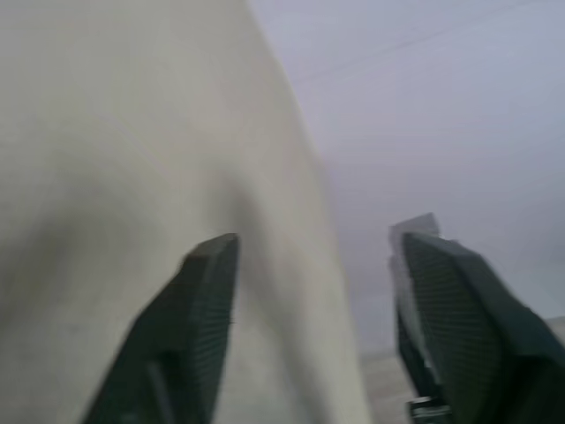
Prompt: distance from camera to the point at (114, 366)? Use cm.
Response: Roughly 6.2 centimetres.

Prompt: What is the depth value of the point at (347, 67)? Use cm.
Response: Depth: 54.5 centimetres.

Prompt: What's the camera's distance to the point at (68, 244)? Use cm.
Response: It's about 10.1 centimetres away.

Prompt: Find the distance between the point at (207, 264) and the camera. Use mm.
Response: Roughly 79 millimetres.

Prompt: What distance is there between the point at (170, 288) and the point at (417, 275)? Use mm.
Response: The distance is about 63 millimetres.

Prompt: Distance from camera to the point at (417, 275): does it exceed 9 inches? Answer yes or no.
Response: no

